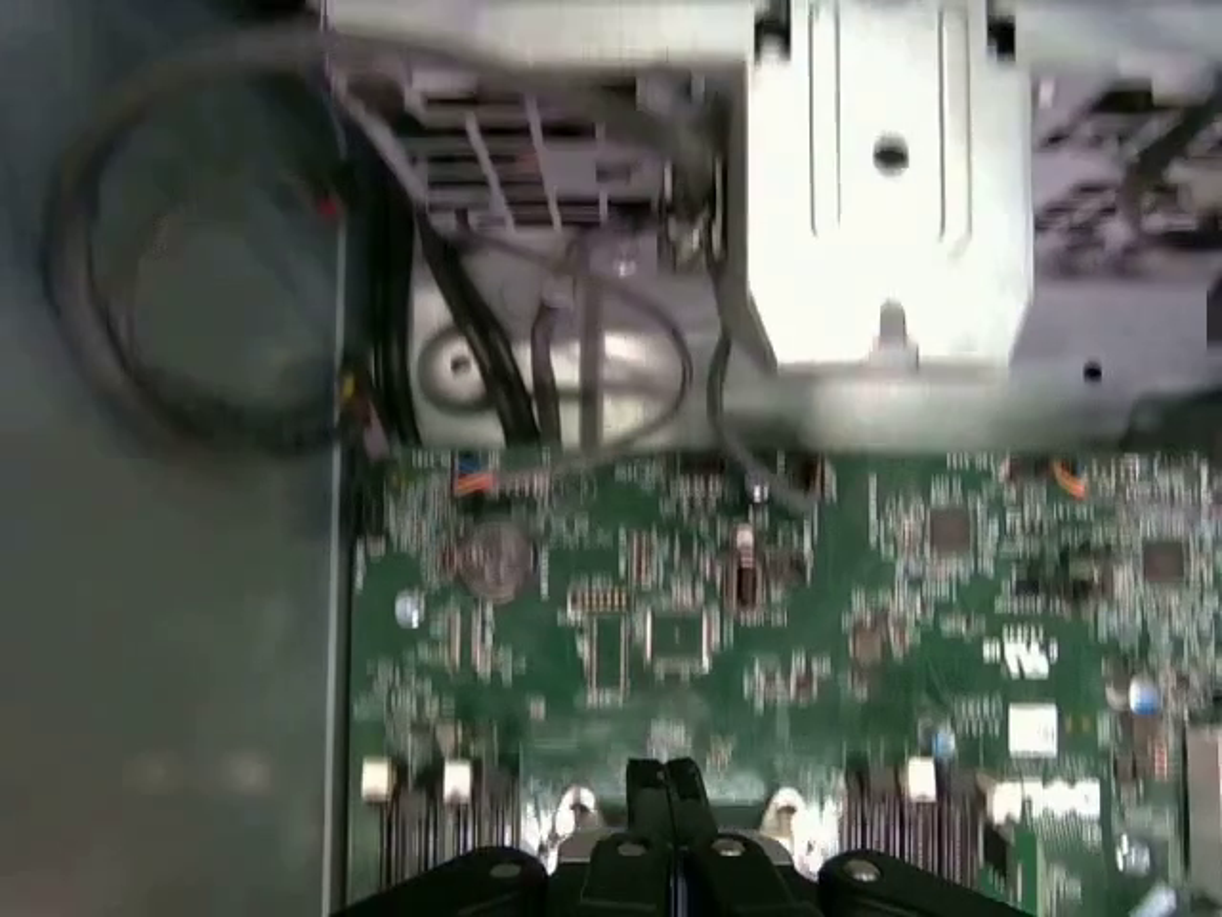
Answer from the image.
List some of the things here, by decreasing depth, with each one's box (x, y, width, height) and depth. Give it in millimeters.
black cable: [531, 298, 32, 147], 222 mm
black cable: [349, 132, 73, 313], 219 mm
black cable: [416, 220, 124, 225], 219 mm
green circuit board: [348, 451, 874, 464], 202 mm
silver metal bracket: [745, 0, 288, 367], 127 mm
silver metal chassis: [327, 0, 895, 449], 125 mm
black cable: [46, 23, 668, 430], 111 mm

